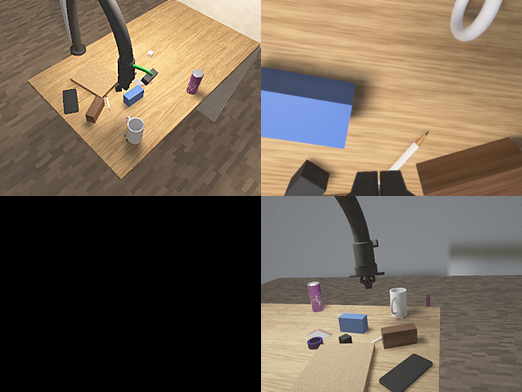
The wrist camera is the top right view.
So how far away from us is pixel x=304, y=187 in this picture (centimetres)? 29.7 cm.
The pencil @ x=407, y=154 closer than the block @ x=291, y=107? No.
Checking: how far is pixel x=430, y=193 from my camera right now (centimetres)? 28.3 cm.
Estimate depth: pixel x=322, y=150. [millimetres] 318 mm.
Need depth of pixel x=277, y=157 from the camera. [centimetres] 31.7 cm.
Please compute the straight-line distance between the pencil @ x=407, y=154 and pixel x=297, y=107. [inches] 5.3 in.
